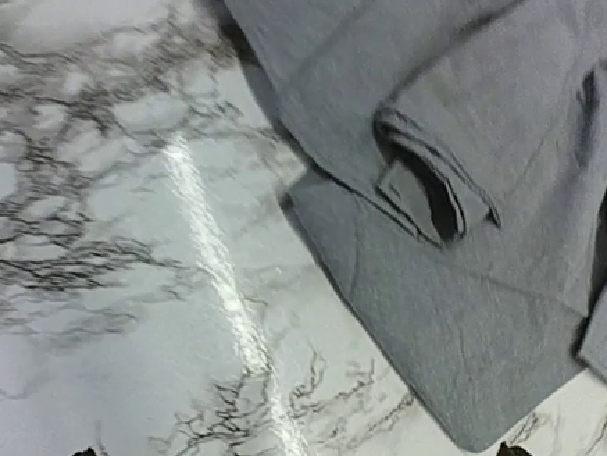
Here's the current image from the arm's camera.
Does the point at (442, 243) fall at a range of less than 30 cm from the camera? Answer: yes
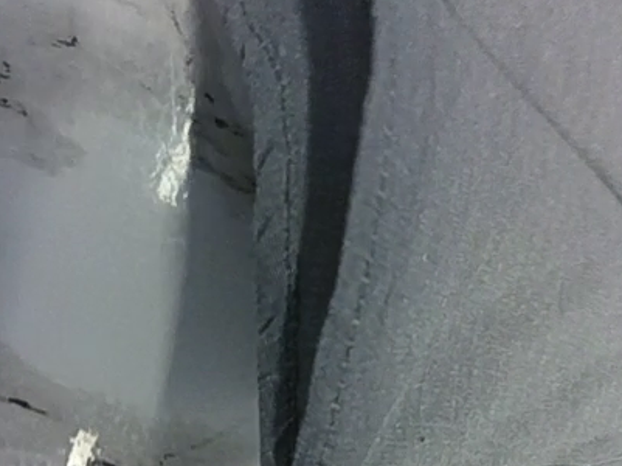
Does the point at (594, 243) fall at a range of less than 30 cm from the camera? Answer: yes
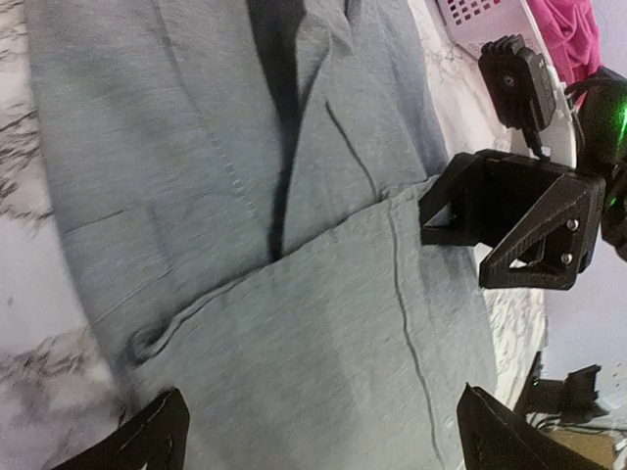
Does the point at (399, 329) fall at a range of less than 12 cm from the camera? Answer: no
